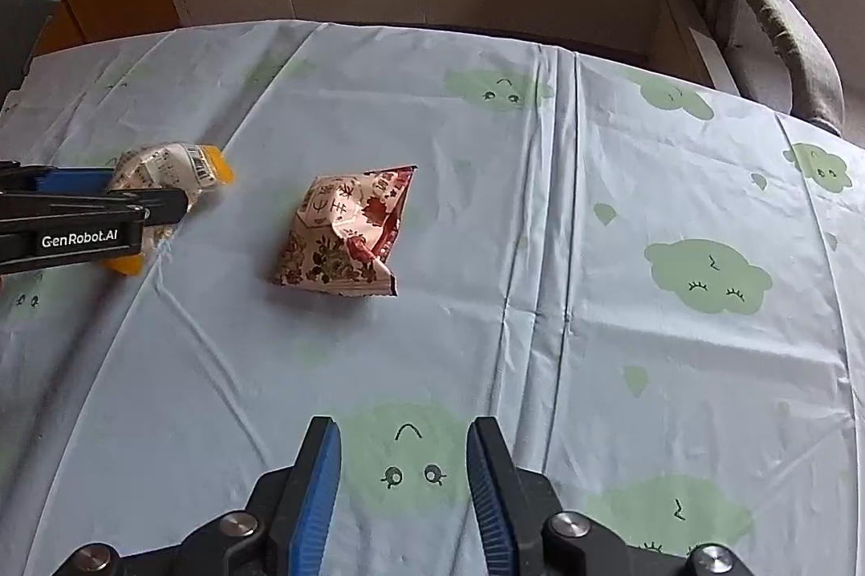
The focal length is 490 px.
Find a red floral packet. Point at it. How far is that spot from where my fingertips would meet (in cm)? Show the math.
Where the fingertips would meet: pixel (406, 434), depth ≈ 12.9 cm
Red floral packet: pixel (343, 233), depth ≈ 19.9 cm
Ahead = object depth - fingertip depth = 19.9 - 12.9 = 7.0 cm
Right of the fingertips ≈ -2.5 cm
Down from the fingertips ≈ -6.3 cm
Distance = sqrt(ahead^2 + right^2 + down^2) = sqrt(7.0^2 + (-2.5)^2 + (-6.3)^2) = 9.7 cm
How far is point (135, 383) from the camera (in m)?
0.20
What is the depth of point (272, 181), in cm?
25.2
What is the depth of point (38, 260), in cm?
13.6
